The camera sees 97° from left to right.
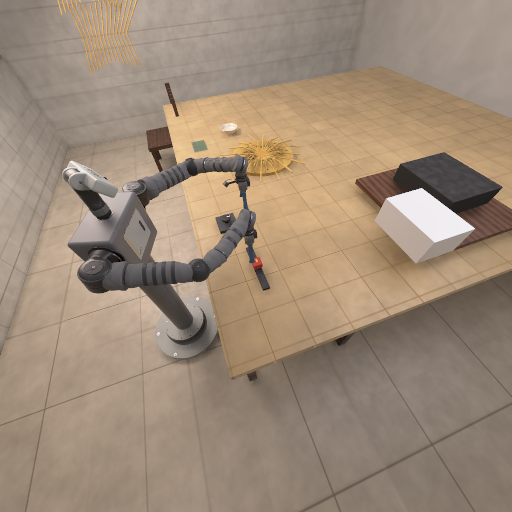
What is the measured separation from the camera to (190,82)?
12.883ft

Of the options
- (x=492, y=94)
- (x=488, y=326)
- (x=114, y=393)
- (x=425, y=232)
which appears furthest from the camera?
(x=492, y=94)

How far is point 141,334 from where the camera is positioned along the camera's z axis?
1960 mm

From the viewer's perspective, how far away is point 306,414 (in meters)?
1.565

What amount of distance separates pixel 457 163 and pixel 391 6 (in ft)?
12.494

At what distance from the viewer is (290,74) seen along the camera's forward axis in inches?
170.71

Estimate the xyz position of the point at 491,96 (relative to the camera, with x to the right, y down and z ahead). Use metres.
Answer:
(2.811, -1.904, 2.715)

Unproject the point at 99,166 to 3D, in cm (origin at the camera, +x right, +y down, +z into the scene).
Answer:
(-251.1, -143.6, 364.8)

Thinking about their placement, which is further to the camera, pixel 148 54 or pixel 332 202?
pixel 148 54

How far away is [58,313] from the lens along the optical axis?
6.951 ft

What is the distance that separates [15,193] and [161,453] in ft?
10.220

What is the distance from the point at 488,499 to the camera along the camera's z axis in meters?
1.288

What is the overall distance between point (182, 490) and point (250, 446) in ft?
1.497

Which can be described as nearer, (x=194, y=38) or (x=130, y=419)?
(x=130, y=419)

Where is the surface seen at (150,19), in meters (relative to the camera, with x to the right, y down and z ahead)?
(-1.503, -3.369, 3.240)

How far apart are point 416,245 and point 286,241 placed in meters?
0.738

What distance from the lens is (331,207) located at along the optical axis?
5.754ft

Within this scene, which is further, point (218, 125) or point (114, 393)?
point (218, 125)

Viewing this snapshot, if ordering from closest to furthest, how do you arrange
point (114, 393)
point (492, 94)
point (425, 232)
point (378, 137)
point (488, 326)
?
point (425, 232)
point (114, 393)
point (488, 326)
point (378, 137)
point (492, 94)

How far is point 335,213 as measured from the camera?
5.617 ft

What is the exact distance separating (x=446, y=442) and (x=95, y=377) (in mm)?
2493

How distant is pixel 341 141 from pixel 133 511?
327.5 centimetres

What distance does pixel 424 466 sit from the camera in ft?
4.534
